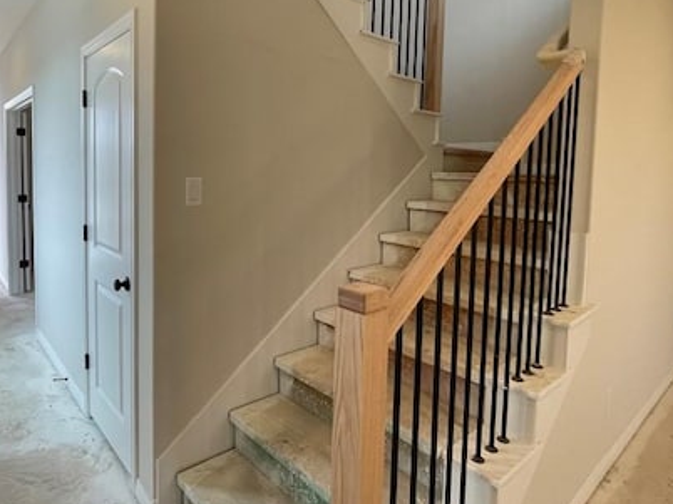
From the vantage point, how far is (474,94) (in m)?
3.86

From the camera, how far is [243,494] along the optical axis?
191 cm

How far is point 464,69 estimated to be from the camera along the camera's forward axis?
389cm

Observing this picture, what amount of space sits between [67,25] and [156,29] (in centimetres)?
136

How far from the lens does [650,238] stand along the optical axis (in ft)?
8.31

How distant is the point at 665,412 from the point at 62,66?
13.6ft

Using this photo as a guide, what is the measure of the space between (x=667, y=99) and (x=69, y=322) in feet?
11.8

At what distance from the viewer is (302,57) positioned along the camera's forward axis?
6.98 ft

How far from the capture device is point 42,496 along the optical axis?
2.03 m

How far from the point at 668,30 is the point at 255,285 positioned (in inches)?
95.4

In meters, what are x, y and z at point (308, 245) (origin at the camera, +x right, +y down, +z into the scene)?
(-0.15, -0.05, 2.34)

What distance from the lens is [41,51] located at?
3059 mm

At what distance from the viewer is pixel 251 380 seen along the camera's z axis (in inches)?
87.8

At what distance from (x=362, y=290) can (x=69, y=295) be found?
2.47 m

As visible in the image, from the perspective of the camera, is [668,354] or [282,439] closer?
[282,439]

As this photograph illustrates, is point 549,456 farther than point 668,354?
No

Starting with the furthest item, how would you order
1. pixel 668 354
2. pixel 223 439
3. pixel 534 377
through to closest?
pixel 668 354, pixel 223 439, pixel 534 377

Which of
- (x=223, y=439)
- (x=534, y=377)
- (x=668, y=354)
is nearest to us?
(x=534, y=377)

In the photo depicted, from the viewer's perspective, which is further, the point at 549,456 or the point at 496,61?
the point at 496,61

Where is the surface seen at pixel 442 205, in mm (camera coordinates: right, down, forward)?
(596, -282, 2690)

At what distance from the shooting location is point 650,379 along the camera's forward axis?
2.91 metres

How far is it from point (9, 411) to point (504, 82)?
4.06m

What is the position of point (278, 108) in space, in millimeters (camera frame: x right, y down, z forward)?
(-269, -666, 2064)
